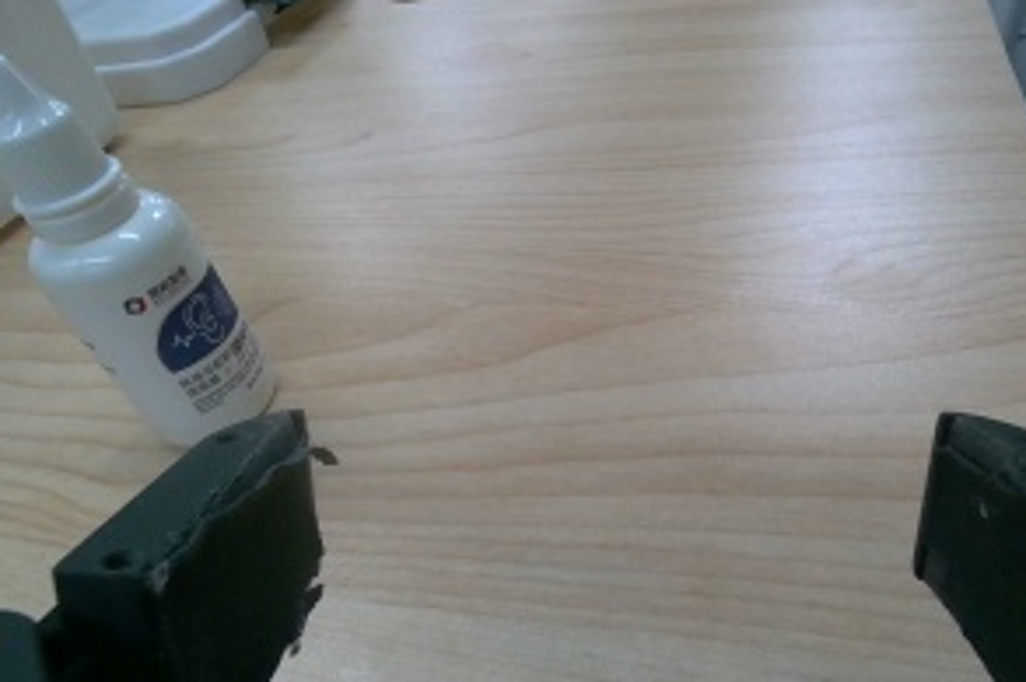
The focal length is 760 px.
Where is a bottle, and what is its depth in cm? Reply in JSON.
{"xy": [131, 288], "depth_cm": 14.7}
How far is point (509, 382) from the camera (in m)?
0.174
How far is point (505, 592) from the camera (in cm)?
13.6
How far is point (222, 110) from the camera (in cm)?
31.6
